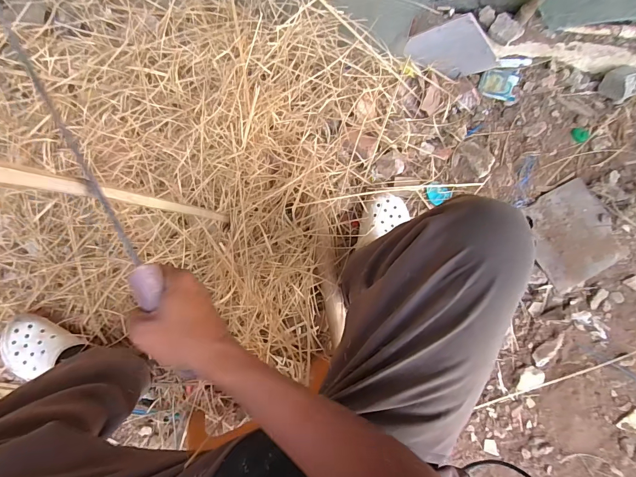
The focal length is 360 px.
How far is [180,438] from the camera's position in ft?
2.276

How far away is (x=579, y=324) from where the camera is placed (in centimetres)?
86.5

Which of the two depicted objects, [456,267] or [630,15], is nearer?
[456,267]

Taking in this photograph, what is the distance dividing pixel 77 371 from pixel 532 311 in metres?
0.917

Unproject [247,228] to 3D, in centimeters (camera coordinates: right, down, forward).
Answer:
(-15.0, -2.2, 73.6)

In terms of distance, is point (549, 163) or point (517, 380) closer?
point (517, 380)

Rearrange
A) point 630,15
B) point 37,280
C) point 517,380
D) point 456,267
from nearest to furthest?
point 456,267 → point 37,280 → point 517,380 → point 630,15

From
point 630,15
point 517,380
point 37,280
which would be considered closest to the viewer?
point 37,280

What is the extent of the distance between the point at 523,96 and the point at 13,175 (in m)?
1.031

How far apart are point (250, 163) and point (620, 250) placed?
89.6cm

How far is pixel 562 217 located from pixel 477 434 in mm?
537

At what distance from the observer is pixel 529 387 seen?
0.822 m

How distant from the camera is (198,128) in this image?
2.284 feet

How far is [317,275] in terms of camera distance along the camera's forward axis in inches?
28.60

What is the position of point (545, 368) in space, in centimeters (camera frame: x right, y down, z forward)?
(50.4, 29.1, 83.5)

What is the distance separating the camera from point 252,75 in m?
0.747

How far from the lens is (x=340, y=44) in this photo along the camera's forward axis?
77.3cm

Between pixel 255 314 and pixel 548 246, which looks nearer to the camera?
pixel 255 314

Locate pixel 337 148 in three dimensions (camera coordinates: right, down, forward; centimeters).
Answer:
(3.8, -19.1, 75.9)

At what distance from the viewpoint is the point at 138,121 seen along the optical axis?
723mm

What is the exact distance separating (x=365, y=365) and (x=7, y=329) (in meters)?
0.680

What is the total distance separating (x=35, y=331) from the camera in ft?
2.135

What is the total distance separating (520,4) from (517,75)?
0.153m
